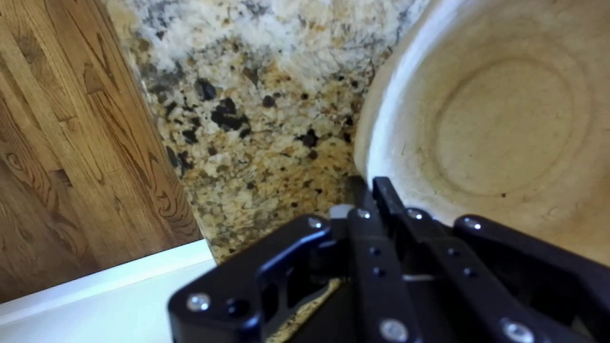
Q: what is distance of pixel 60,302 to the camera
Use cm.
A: 114.6 centimetres or so.
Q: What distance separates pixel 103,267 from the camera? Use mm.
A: Close to 1249 millimetres.
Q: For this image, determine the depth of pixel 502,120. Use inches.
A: Somewhere near 7.9 inches.
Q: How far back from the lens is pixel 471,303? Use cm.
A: 7.9 centimetres, roughly.
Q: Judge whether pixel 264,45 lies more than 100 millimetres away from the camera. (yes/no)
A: Yes.
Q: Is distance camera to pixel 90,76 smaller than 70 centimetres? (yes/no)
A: No.
